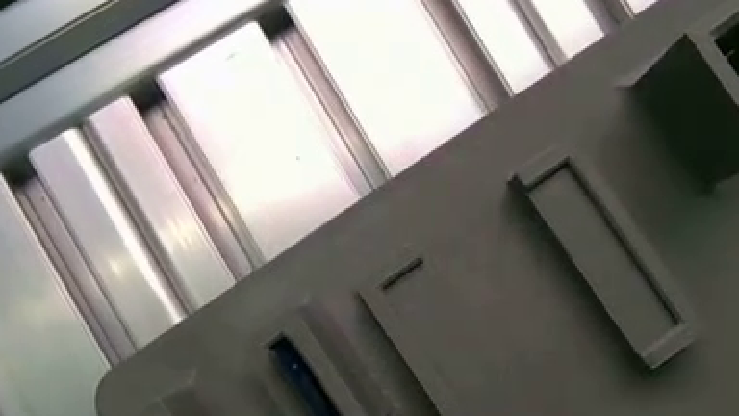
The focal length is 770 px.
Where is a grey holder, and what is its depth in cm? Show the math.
Position in the image: (593, 228)
Endpoints: (542, 158), (680, 351)
Size in the image = sqrt((680 - 542)^2 + (351 - 158)^2) = 237 px
Real size: about 5.7 cm
Depth = focal length * real size / size in the image = 770 * 5.7 / 237 = 18.5 cm
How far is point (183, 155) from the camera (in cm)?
20.5
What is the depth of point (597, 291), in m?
0.19
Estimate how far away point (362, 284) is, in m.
0.18
